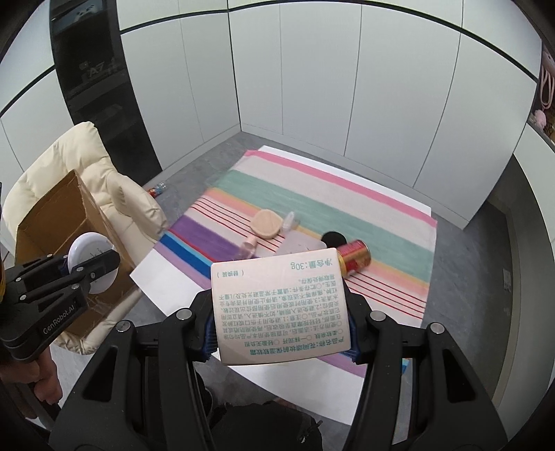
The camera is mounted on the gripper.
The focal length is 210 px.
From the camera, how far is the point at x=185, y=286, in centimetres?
36.7 cm.
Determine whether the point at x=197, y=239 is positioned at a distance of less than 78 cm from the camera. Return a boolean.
true
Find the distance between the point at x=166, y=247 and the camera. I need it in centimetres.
42.3 cm from the camera.
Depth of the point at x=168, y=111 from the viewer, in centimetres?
105.4 cm.
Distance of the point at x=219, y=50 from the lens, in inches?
I'd estimate 42.0 in.
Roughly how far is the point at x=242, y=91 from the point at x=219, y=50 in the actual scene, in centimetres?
approx 37.9 cm
